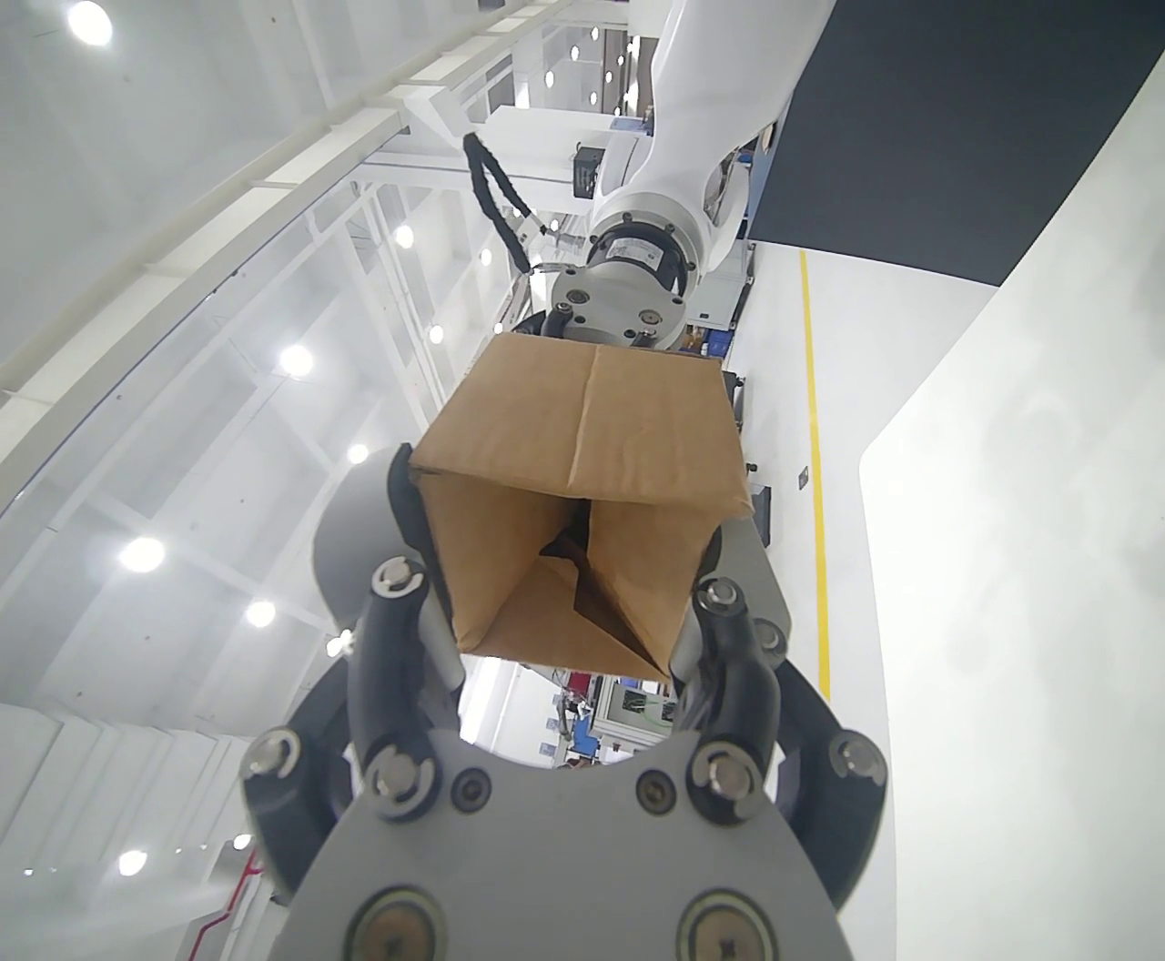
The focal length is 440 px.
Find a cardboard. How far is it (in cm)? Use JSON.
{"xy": [576, 475], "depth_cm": 10.5}
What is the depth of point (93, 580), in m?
3.010
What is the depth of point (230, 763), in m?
3.998
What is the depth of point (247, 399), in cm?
407.2
